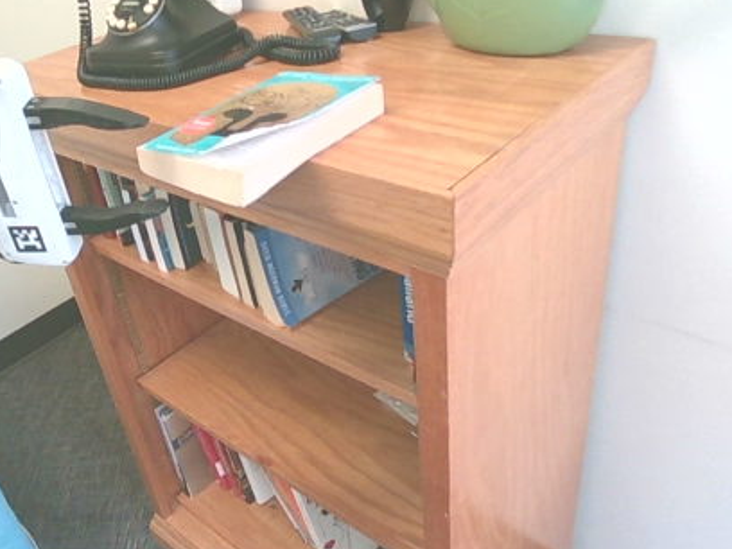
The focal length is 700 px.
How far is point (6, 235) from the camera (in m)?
0.662
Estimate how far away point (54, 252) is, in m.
0.668
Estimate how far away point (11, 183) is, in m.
0.620
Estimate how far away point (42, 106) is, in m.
0.584
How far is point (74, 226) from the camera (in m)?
0.653
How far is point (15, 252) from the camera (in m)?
0.675
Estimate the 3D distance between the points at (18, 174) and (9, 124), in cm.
5.0
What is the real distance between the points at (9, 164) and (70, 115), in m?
0.076
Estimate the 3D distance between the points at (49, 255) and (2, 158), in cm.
10.9
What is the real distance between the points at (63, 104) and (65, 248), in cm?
14.1
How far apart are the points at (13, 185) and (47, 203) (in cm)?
3.2
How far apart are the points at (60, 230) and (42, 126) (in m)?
0.107
